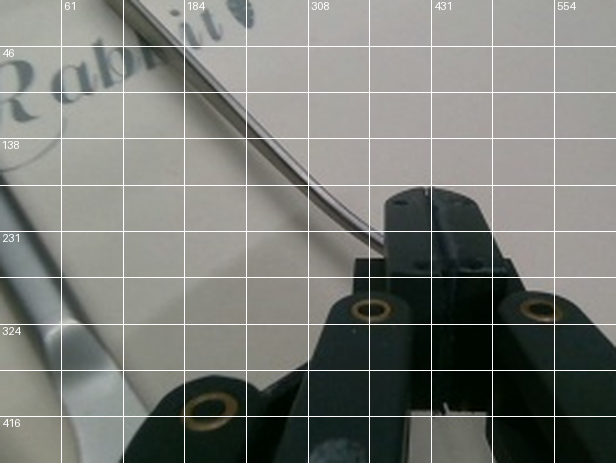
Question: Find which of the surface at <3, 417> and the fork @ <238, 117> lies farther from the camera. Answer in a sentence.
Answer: It would be the fork @ <238, 117>.

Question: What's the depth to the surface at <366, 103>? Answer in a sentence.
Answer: It's roughly 6.5 inches from the lens.

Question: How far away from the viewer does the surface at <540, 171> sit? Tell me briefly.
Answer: Close to 6.5 inches.

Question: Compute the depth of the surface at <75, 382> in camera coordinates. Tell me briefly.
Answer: About 4.3 inches from the camera.

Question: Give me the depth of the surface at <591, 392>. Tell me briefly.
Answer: Close to 2.1 inches.

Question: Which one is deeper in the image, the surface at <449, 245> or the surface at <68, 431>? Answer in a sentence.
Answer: The surface at <68, 431>, it's more distant.

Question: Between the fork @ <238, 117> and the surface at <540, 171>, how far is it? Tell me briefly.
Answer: Roughly 4.0 inches.

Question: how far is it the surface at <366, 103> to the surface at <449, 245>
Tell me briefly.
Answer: Approximately 3.7 inches.

